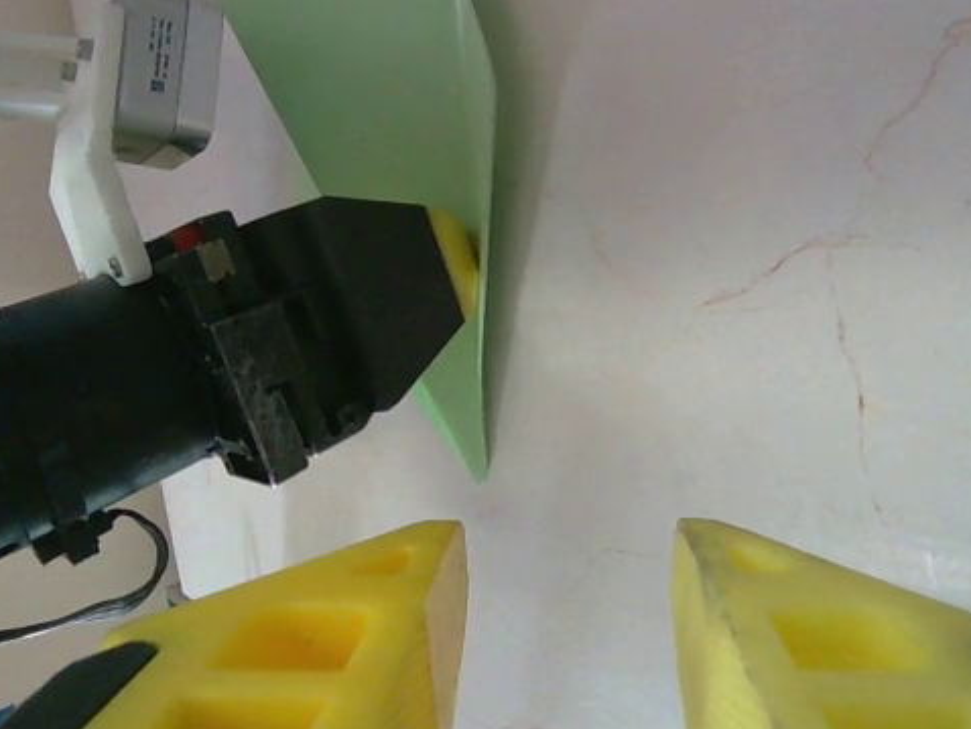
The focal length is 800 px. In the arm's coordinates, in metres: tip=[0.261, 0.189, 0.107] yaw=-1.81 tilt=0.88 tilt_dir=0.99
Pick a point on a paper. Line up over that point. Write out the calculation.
Paper: at (348, 9)
Where the gripper would land: (937, 381)
Gap right in the picture ≈ -0.222 m
Gap up in the picture ≈ 0.089 m
Picture right, in the arm's axes = (cos(yaw), sin(yaw)) = (cos(-1.81), sin(-1.81)) = (-0.237, -0.972)
Picture up, in the arm's axes = (-sin(yaw), cos(yaw)) = (0.972, -0.237)
Move = gap right × picture right + gap up × picture up = -0.222 × (-0.237, -0.972) + 0.089 × (0.972, -0.237) = (0.139, 0.195) m
Target = tip + move = (0.261, 0.189) + (0.139, 0.195) = (0.400, 0.384) m
Length of the move = √(0.139² + 0.195²) = 0.239 m
Lined up already (within 0.02 m)? 0.239 ≥ 0.02, so no
